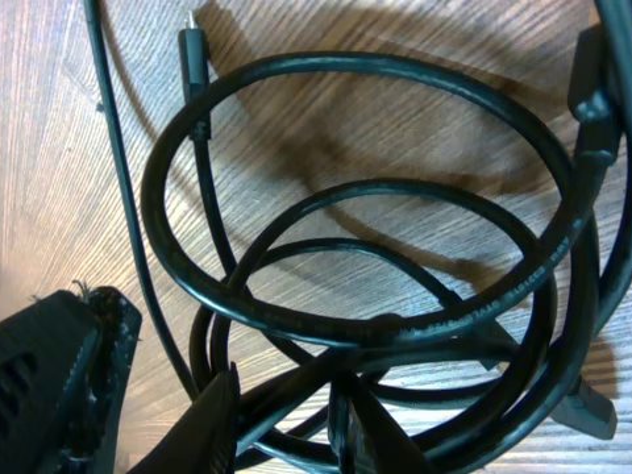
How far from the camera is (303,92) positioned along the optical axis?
0.150 metres

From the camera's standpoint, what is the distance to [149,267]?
0.266 m

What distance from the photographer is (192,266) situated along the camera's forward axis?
0.090 metres

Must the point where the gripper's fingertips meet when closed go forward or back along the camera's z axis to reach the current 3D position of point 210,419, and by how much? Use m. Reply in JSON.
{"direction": "back", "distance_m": 0.026}

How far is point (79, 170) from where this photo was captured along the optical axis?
0.245 m

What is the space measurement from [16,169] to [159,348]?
0.166 m

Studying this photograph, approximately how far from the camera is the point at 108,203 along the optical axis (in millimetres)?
249

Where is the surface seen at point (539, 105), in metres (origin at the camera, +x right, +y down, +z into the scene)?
(0.061, -0.036, 0.120)

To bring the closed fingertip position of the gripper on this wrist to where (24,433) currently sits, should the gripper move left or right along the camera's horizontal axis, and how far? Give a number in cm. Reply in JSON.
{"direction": "left", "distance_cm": 6.1}

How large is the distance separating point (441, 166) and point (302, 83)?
0.181 ft

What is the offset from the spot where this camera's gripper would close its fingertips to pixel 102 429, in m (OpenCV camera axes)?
(-0.048, 0.014, 0.009)

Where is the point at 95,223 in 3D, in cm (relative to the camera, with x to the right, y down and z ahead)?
(-14.4, -0.9, 27.0)

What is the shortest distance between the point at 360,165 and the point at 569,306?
8.0cm

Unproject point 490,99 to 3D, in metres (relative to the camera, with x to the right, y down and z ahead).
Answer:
(0.046, -0.037, 0.116)

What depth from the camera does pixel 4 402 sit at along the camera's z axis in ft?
0.313

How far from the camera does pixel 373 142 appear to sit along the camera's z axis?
0.487 feet

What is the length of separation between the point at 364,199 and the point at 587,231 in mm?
77

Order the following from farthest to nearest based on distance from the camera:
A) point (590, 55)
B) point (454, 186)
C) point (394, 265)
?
point (394, 265)
point (454, 186)
point (590, 55)

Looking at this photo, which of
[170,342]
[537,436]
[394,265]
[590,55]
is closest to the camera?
[590,55]

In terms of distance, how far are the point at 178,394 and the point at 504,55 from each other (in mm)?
354

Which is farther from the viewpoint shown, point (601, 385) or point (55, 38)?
point (55, 38)

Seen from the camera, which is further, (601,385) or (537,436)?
(537,436)

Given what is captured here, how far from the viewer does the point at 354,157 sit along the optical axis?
155 millimetres

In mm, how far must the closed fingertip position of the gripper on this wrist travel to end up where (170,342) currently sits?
187

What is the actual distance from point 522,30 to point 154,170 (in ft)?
0.329

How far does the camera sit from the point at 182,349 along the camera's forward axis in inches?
12.11

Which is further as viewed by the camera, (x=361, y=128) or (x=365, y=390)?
(x=361, y=128)
